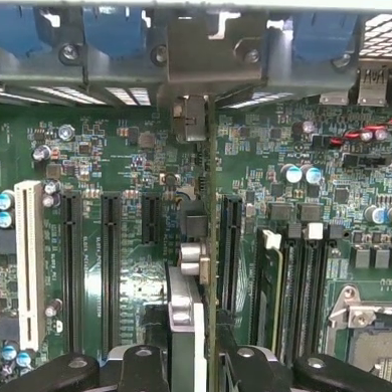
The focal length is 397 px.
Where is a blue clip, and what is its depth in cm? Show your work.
Position in the image: (110, 31)
Edge pixels: (86, 32), (147, 32)
Span in the image = 147 − 86 = 61 px
True span ≈ 1.2 cm
Depth = focal length × true span / span in the image = 397 × 1.2 / 61 = 7.8 cm
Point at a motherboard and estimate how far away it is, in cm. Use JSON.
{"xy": [127, 160], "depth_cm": 20.1}
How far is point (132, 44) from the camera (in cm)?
8.0
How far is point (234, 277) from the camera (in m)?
0.21
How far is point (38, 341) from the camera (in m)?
0.20
